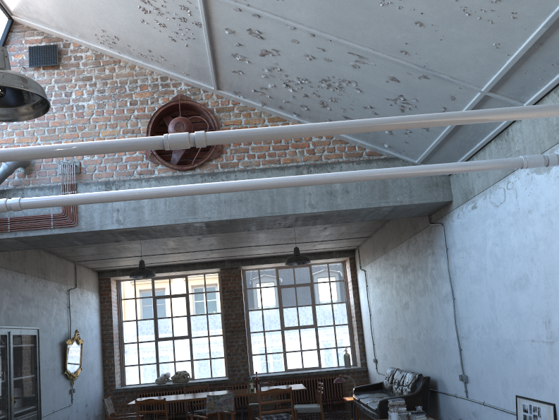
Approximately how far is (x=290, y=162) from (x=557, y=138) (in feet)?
12.5

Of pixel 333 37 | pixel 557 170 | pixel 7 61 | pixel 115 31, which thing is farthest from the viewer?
pixel 115 31

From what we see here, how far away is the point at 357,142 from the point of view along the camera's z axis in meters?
8.61

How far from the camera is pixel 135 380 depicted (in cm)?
1665

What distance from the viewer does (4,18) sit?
873 cm

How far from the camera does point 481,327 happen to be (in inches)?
308

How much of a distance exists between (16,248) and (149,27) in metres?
3.87

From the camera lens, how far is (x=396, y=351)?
1263 centimetres

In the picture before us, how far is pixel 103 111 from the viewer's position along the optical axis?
8696mm

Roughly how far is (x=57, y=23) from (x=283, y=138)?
19.1 ft

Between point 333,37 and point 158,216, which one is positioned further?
point 158,216

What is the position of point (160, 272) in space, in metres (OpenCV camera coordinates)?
(-3.15, 1.66, 16.38)

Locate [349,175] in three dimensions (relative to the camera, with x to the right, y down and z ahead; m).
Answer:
(0.58, -0.29, 5.22)

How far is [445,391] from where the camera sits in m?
9.53

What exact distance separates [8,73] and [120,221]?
5436 millimetres

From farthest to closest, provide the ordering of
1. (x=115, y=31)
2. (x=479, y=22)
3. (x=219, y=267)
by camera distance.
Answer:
(x=219, y=267) > (x=115, y=31) > (x=479, y=22)

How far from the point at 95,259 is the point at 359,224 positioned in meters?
6.07

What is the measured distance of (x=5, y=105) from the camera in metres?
3.36

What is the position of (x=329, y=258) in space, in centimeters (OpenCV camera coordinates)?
(132, 129, 1662)

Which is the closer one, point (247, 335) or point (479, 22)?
point (479, 22)

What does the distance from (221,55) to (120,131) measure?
6.66 feet

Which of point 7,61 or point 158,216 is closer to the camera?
point 7,61

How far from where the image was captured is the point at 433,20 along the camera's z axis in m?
5.31
